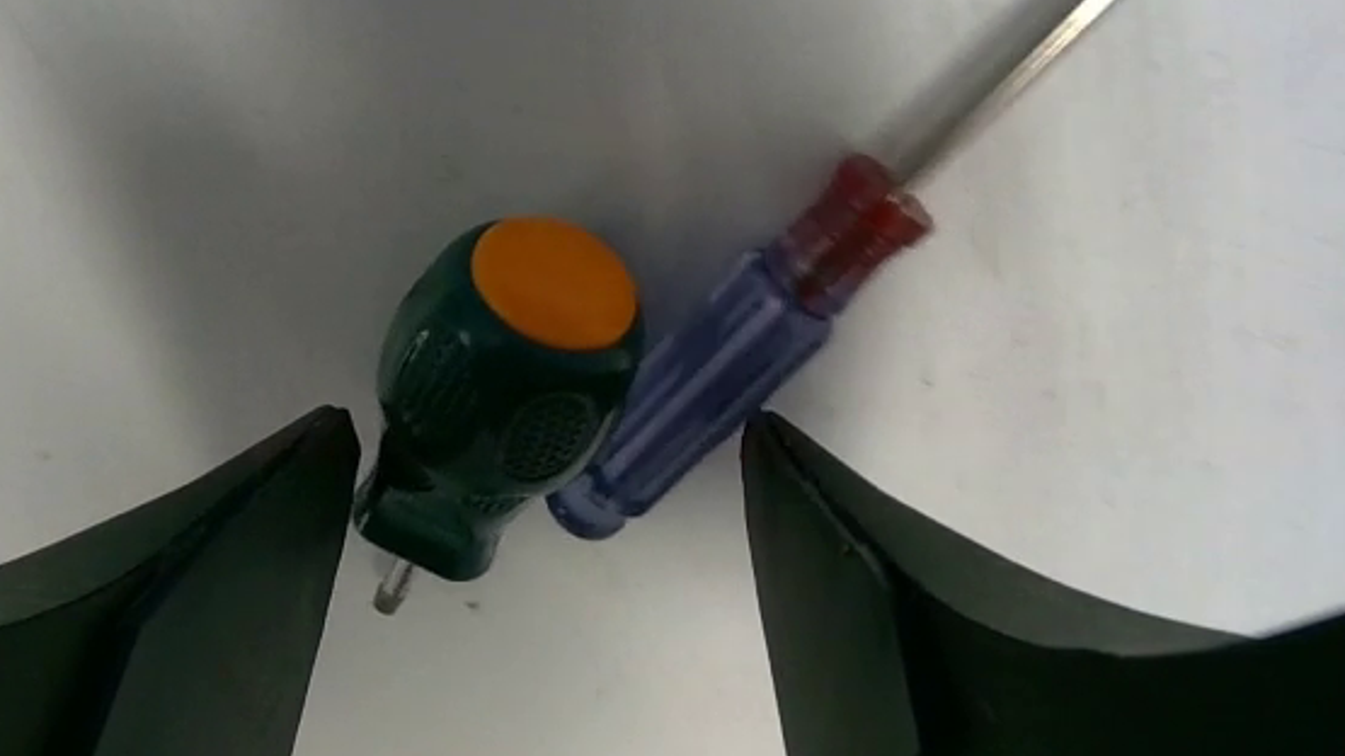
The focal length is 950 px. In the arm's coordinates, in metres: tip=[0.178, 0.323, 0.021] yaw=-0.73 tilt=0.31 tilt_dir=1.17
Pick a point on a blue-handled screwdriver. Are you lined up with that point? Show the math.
Blue-handled screwdriver: pixel (713, 403)
Spot straight below the gripper: (546, 430)
Error right in the picture ≈ 0.025 m
Error up in the picture ≈ 0.008 m
Picture right, in the arm's axes = (cos(yaw), sin(yaw)) = (cos(-0.73), sin(-0.73)) = (0.745, -0.667)
Picture up, in the arm's axes = (-sin(yaw), cos(yaw)) = (0.667, 0.745)
Move = error right × picture right + error up × picture up = 0.025 × (0.745, -0.667) + 0.008 × (0.667, 0.745) = (0.024, -0.011) m
Goal = tip + move = (0.178, 0.323) + (0.024, -0.011) = (0.202, 0.312) m
Distance to move = √(0.024² + (-0.011)²) = 0.026 m
Lined up (within 0.02 m)? 0.026 ≥ 0.02, so no
